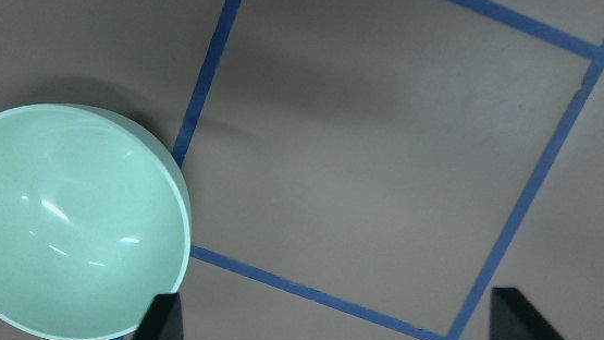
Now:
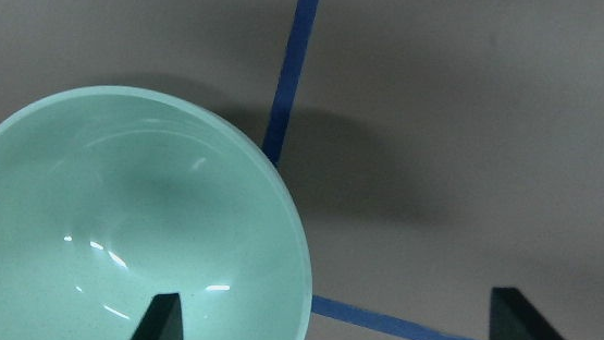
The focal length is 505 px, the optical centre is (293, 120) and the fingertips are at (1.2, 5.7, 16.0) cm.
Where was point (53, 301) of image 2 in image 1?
[11, 239]
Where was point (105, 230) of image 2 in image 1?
[52, 190]
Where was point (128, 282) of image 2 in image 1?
[68, 229]
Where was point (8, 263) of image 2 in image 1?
out of view
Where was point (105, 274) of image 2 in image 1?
[50, 222]
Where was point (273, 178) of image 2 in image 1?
[169, 179]
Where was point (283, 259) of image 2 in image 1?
[173, 229]
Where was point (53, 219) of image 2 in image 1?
[14, 180]
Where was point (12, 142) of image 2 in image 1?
out of view
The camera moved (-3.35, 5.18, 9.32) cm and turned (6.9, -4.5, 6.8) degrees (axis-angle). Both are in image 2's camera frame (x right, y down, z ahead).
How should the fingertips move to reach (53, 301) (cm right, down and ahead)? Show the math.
In image 1: (11, 239)
Lens distortion: small
Corrected for the turn = (11, 239) rotated by (-6.9, 4.5, -6.8) degrees = (70, 330)
Shift in y = 330 - 301 = 29 px
Pixels from centre = 330 - 120 = 210 px
Depth = (focal length × move down - pixels from centre × move ahead) / shift = (505 × 5.18 - 210 × 9.32) / 29 = (2615.9 - 1957.2) / 29 = 658.7 / 29 = 22.7 cm
Right of the camera = (x - centre x) × depth / focal length = (53 - 293) × 22.7 / 505 = -10.8 cm
Down from the camera = (y - centre y) × depth / focal length = (301 - 120) × 22.7 / 505 = 8.1 cm
From the fingertips = (right, down, depth) - fingertips = (-10.8, 8.1, 22.7) - (1.2, 5.7, 16.0) = (-12.0, 2.4, 6.7) cm
Would the fingertips close on that exact spot? no
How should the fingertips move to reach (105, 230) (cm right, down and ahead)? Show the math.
In image 1: (52, 190)
Lens distortion: small
Corrected for the turn = (52, 190) rotated by (-6.9, 4.5, -6.8) degrees = (107, 276)
Shift in y = 276 - 230 = 46 px
Pixels from centre = 276 - 120 = 156 px
Depth = (focal length × move down - pixels from centre × move ahead) / shift = (505 × 5.18 - 156 × 9.32) / 46 = (2615.9 - 1453.92) / 46 = 1161.98 / 46 = 25.3 cm
Right of the camera = (x - centre x) × depth / focal length = (105 - 293) × 25.3 / 505 = -9.4 cm
Down from the camera = (y - centre y) × depth / focal length = (230 - 120) × 25.3 / 505 = 5.5 cm
From the fingertips = (right, down, depth) - fingertips = (-9.4, 5.5, 25.3) - (1.2, 5.7, 16.0) = (-10.6, -0.2, 9.3) cm
Would the fingertips close on that exact spot? no
